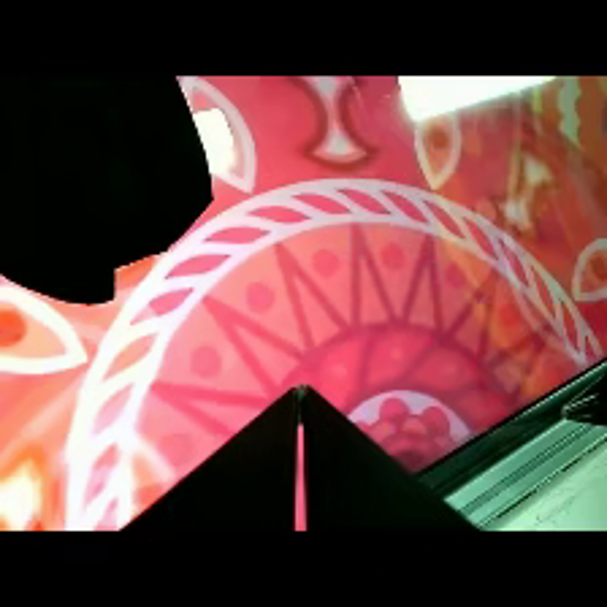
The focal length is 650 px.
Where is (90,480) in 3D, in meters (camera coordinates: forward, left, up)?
(0.400, 0.118, -0.103)

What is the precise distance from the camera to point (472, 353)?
54.0cm

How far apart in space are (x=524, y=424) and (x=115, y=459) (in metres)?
0.349

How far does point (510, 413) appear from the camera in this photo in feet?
1.800

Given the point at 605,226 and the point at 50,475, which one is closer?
the point at 50,475

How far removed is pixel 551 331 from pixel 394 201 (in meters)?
0.190

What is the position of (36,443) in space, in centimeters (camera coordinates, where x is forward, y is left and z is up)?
(39.2, 14.9, -7.8)

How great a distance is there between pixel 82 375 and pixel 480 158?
391 millimetres

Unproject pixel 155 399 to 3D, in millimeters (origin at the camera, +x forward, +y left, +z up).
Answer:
(425, 83, -56)

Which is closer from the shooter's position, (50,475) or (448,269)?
(50,475)

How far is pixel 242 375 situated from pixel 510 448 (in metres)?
0.253

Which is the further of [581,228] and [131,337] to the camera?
[581,228]

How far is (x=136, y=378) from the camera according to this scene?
0.423 m

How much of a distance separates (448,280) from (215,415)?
0.761 ft

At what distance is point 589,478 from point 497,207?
10.01 inches

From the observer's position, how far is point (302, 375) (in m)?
0.470

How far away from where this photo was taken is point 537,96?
2.052 ft

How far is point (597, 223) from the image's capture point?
0.630 meters

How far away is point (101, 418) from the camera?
0.409m

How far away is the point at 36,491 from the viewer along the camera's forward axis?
1.271 feet

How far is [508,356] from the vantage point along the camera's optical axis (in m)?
0.556
